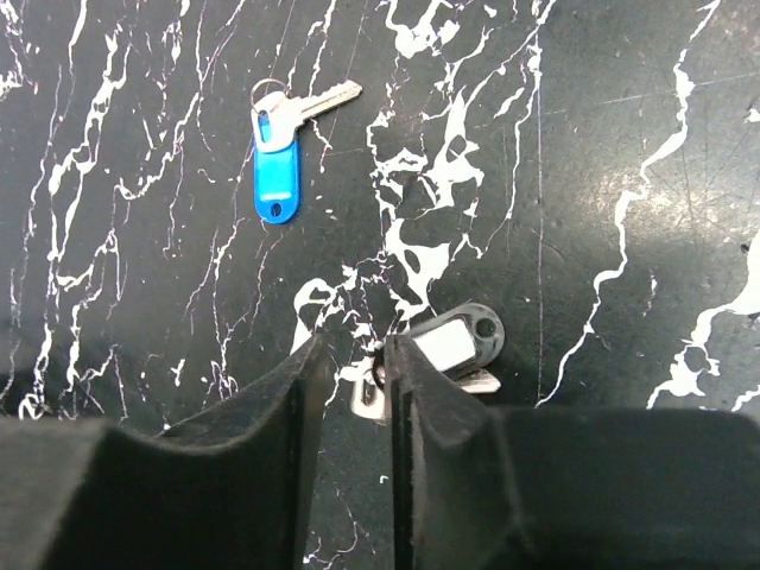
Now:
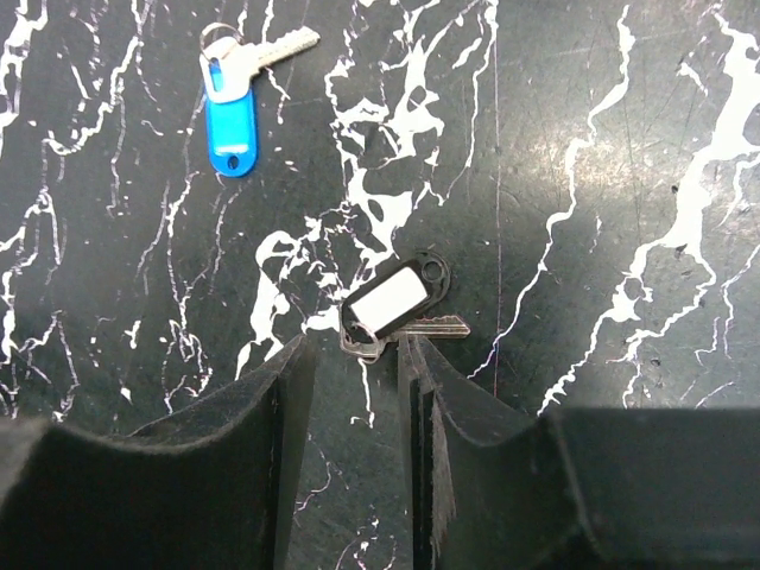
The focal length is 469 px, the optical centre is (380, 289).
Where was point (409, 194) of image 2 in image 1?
[446, 245]
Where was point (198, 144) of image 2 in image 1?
[246, 191]
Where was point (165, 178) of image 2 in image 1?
[215, 223]
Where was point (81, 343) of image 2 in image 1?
[132, 377]
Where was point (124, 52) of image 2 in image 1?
[186, 107]
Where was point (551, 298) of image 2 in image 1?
[599, 364]
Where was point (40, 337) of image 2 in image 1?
[99, 369]
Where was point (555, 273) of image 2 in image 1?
[603, 337]
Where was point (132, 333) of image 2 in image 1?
[177, 370]
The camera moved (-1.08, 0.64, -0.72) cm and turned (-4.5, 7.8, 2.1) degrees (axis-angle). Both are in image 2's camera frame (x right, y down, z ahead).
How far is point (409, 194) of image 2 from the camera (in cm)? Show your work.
In image 1: (446, 245)
Lens distortion: small
With the camera's turn undone = (446, 245) rotated by (4.5, -7.8, -2.1) degrees = (380, 207)
Disparity in x = 380 − 409 = -29 px
Pixels from centre = 380 − 380 = 0 px
Depth = (focal length × move right − pixels from centre × move ahead) ÷ disparity = (469 × (-1.08) − 0 × (-0.72)) ÷ (-29) = (-506.52 − 0) ÷ (-29) = -506.52 ÷ (-29) = 17.5 cm
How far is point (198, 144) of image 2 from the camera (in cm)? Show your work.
In image 1: (246, 191)
Lens distortion: small
With the camera's turn undone = (246, 191) rotated by (4.5, -7.8, -2.1) degrees = (166, 152)
Disparity in x = 166 − 198 = -32 px
Pixels from centre = 166 − 380 = -214 px
Depth = (focal length × move right − pixels from centre × move ahead) ÷ disparity = (469 × (-1.08) − (-214) × (-0.72)) ÷ (-32) = (-506.52 − 154.08) ÷ (-32) = -660.6 ÷ (-32) = 20.6 cm
